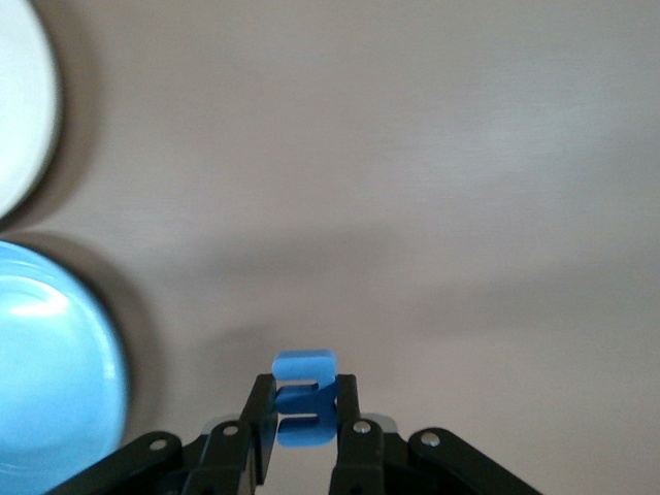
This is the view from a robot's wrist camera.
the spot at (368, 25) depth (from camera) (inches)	9.7
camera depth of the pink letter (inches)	no pink letter visible
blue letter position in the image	(304, 398)
